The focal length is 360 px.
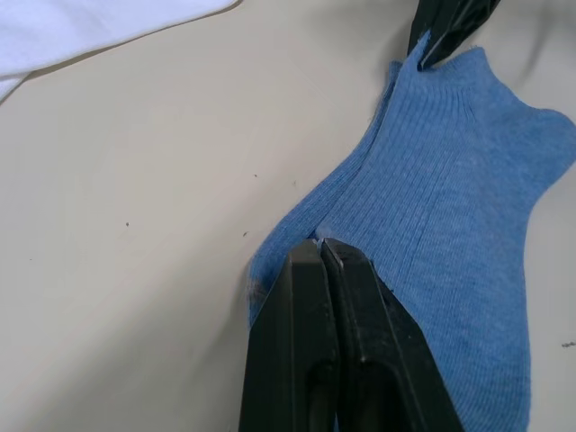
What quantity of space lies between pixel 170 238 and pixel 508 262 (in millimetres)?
123

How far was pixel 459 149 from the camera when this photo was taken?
0.149 m

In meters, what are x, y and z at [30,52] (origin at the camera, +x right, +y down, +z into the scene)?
(-0.125, -0.080, 0.174)

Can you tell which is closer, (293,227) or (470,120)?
(293,227)

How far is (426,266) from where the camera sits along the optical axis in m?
0.116

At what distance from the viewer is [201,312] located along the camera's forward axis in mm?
118

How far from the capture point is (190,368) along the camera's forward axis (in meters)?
0.110

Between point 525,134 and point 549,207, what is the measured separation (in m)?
0.035

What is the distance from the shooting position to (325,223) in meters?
0.120

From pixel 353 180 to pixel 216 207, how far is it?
52mm

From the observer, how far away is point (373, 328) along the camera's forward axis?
61mm

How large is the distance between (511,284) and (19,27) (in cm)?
25.0

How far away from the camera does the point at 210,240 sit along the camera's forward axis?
0.425 feet

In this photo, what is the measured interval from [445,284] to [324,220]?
4.4 centimetres

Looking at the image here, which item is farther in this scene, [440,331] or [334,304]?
[440,331]

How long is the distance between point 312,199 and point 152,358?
7.3 centimetres

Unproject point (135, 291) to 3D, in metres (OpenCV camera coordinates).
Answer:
(-0.050, 0.025, 0.120)

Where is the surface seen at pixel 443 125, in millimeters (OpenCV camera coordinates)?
(68, -39, 154)

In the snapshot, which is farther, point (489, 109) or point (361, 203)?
point (489, 109)

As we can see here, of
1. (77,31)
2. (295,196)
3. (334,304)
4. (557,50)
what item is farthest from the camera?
(557,50)

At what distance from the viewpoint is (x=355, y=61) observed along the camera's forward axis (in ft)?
0.664

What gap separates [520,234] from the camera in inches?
5.51

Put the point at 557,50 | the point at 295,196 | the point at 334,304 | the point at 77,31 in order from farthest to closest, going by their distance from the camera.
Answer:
the point at 557,50 > the point at 77,31 > the point at 295,196 > the point at 334,304
